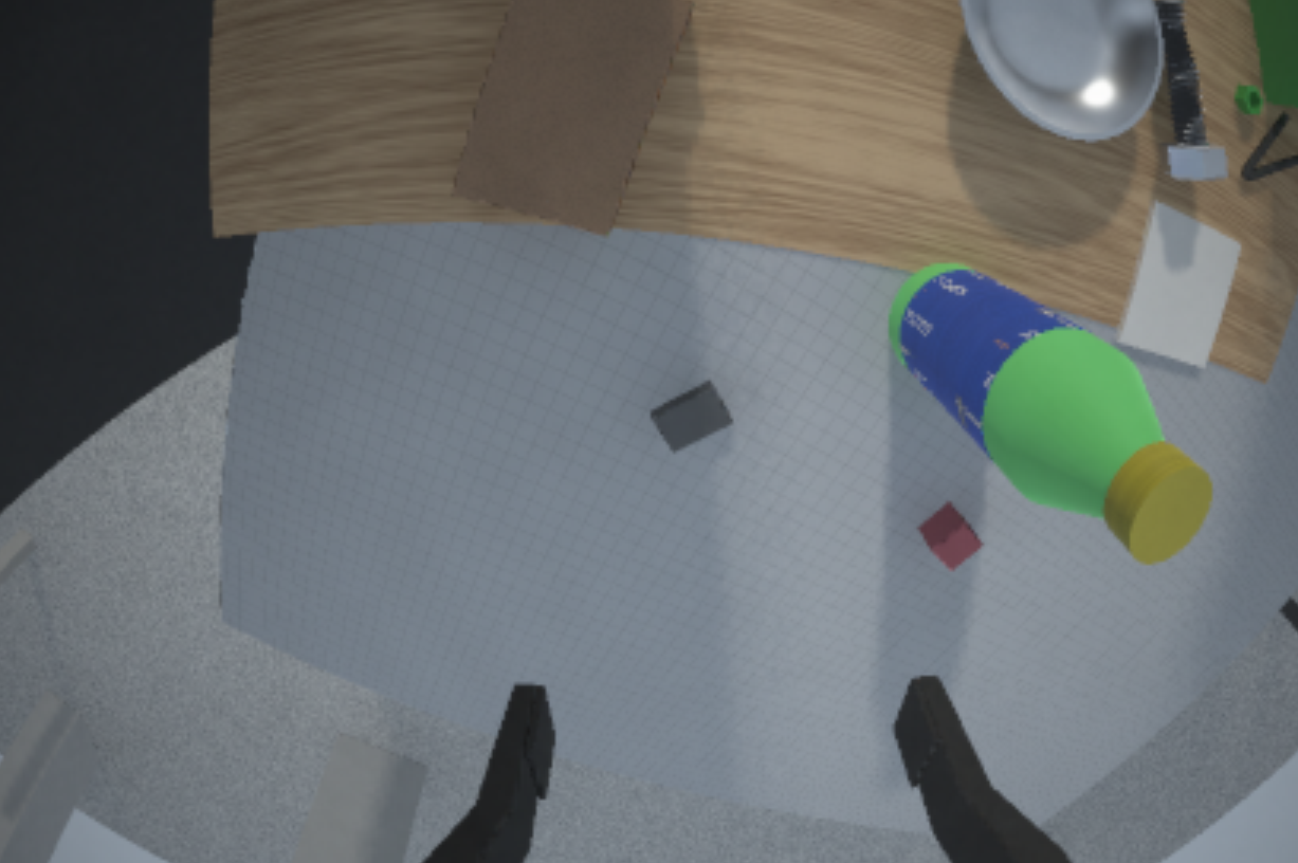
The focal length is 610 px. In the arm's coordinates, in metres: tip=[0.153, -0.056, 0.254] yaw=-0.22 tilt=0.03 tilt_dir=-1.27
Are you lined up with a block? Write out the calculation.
Block: at (690, 417)
Where the gripper would land: (691, 374)
Error right in the image: about -0.001 m
Error up in the image: about -0.016 m
Image right, in the arm's axes = (cos(yaw), sin(yaw)) = (cos(-0.22), sin(-0.22)) = (0.976, -0.218)
Image up, in the arm's axes = (-sin(yaw), cos(yaw)) = (0.218, 0.976)
Move = error right * image right + error up * image up = -0.001 * (0.976, -0.218) + (-0.016) * (0.218, 0.976) = (-0.004, -0.015) m
New position = tip + move = (0.153, -0.056) + (-0.004, -0.015) = (0.149, -0.071) m
Distance to move = sqrt((-0.004)^2 + (-0.015)^2) = 0.016 m
Lined up (within 0.02 m)? 0.016 < 0.02, so yes
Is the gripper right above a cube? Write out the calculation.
Cube: at (950, 537)
Where the gripper would land: (691, 374)
Error right in the image: about 0.133 m
Error up in the image: about -0.076 m
Image right, in the arm's axes = (cos(yaw), sin(yaw)) = (cos(-0.22), sin(-0.22)) = (0.976, -0.218)
Image up, in the arm's axes = (-sin(yaw), cos(yaw)) = (0.218, 0.976)
Move = error right * image right + error up * image up = 0.133 * (0.976, -0.218) + (-0.076) * (0.218, 0.976) = (0.113, -0.103) m
New position = tip + move = (0.153, -0.056) + (0.113, -0.103) = (0.266, -0.159) m
Distance to move = sqrt(0.113^2 + (-0.103)^2) = 0.153 m
Lined up (within 0.02 m)? 0.153 >= 0.02, so no
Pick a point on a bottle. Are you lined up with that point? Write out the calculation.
Bottle: at (1048, 407)
Where the gripper would land: (691, 374)
Error right in the image: about 0.094 m
Error up in the image: about 0.041 m, after correcting for the viewing angle (in raw pixels, the point is below the landing spot)
Image right, in the arm's axes = (cos(yaw), sin(yaw)) = (cos(-0.22), sin(-0.22)) = (0.976, -0.218)
Image up, in the arm's axes = (-sin(yaw), cos(yaw)) = (0.218, 0.976)
Move = error right * image right + error up * image up = 0.094 * (0.976, -0.218) + 0.041 * (0.218, 0.976) = (0.101, 0.020) m
New position = tip + move = (0.153, -0.056) + (0.101, 0.020) = (0.254, -0.036) m
Distance to move = sqrt(0.101^2 + 0.020^2) = 0.103 m
Lined up (within 0.02 m)? 0.103 >= 0.02, so no
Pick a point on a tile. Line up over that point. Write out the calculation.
Tile: at (1178, 287)
Where the gripper would land: (691, 374)
Error right in the image: about 0.257 m
Error up in the image: about 0.068 m
Image right, in the arm's axes = (cos(yaw), sin(yaw)) = (cos(-0.22), sin(-0.22)) = (0.976, -0.218)
Image up, in the arm's axes = (-sin(yaw), cos(yaw)) = (0.218, 0.976)
Move = error right * image right + error up * image up = 0.257 * (0.976, -0.218) + 0.068 * (0.218, 0.976) = (0.266, 0.010) m
New position = tip + move = (0.153, -0.056) + (0.266, 0.010) = (0.419, -0.046) m
Distance to move = sqrt(0.266^2 + 0.010^2) = 0.266 m
Lined up before the move (within 0.02 m)? 0.266 >= 0.02, so no
